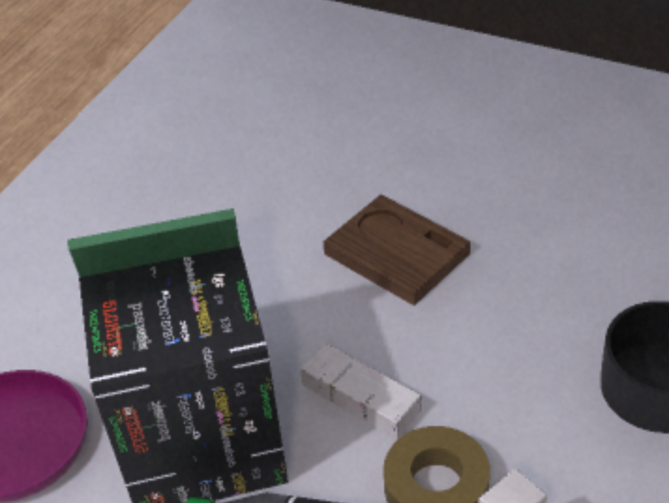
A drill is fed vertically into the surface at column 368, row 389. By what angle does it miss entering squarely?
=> 0°
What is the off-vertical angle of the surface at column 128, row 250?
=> 12°
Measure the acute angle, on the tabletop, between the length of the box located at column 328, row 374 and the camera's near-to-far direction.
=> 49°
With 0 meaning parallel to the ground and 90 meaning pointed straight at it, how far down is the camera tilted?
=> 44°
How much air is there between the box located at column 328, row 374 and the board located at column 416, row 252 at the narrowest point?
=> 8 cm
